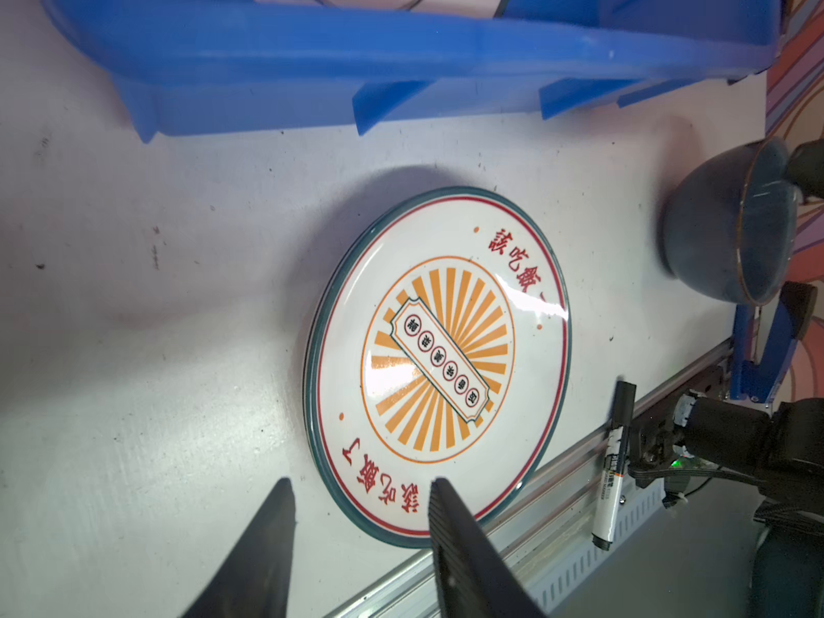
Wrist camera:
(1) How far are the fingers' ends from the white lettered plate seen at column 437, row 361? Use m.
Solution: 0.137
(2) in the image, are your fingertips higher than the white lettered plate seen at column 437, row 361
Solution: no
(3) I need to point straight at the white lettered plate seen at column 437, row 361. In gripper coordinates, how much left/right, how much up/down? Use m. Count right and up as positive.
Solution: (0.051, -0.043)
